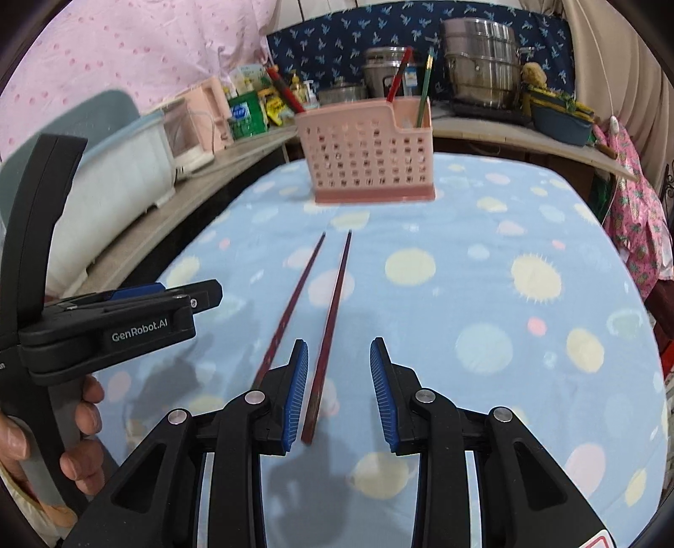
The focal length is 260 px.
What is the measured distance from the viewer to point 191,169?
0.53 meters

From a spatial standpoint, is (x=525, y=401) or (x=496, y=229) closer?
(x=525, y=401)

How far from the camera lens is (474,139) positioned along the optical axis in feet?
1.73

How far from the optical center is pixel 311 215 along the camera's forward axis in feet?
1.22

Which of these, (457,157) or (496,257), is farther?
(457,157)

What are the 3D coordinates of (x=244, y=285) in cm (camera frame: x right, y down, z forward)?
(-11.0, 0.2, 29.2)

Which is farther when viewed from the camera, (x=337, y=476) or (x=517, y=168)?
(x=517, y=168)

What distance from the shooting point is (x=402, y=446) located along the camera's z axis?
62mm

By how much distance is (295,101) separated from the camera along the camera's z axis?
286 mm

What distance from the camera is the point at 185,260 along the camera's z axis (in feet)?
1.20

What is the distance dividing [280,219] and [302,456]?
0.33 meters

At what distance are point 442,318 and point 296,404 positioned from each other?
0.531ft

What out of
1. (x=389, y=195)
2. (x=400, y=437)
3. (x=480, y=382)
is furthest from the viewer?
(x=389, y=195)

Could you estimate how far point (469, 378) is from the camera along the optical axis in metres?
0.17

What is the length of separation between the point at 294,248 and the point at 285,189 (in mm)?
207

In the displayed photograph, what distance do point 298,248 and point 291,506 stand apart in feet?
0.90

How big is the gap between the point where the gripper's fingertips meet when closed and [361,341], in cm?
8.5

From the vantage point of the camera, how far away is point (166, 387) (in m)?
0.21

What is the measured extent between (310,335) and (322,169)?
0.818 ft

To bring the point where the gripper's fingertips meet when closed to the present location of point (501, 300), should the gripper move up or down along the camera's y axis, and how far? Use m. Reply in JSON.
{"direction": "up", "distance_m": 0.021}

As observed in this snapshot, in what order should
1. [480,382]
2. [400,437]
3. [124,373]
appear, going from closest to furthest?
[400,437], [480,382], [124,373]

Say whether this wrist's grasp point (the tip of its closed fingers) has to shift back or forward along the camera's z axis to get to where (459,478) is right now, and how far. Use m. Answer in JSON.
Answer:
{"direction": "back", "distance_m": 0.086}

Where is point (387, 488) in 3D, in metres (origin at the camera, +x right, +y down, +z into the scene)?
(0.031, 0.130, 0.125)

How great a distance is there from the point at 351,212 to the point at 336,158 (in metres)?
0.08

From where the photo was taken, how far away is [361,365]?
0.641 feet

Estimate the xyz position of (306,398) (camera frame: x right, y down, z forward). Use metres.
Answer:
(-0.024, 0.087, 0.184)

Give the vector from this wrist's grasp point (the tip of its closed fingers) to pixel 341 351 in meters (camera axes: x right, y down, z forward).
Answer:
(0.001, 0.019, 0.079)
